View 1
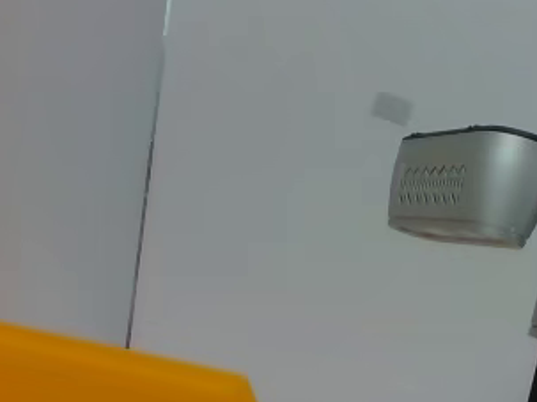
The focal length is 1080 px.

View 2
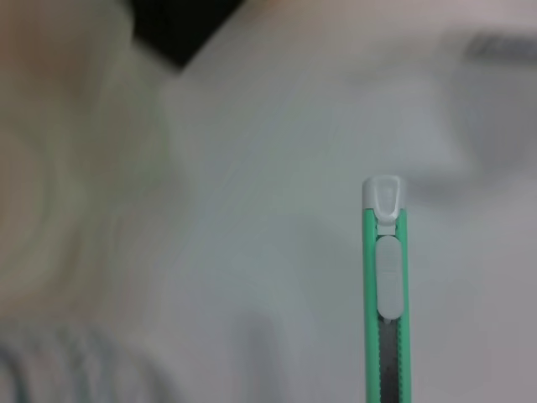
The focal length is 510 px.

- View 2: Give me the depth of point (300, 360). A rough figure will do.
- 10 inches.
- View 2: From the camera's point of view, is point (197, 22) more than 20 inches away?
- Nope.
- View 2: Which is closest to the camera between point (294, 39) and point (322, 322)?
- Point (322, 322).
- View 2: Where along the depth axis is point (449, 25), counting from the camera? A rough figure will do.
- 12 inches.
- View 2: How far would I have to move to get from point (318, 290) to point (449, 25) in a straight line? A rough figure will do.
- 7 inches.
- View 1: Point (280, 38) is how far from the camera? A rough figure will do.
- 34 inches.
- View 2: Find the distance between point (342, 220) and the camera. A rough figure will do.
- 11 inches.
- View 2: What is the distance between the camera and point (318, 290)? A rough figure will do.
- 10 inches.
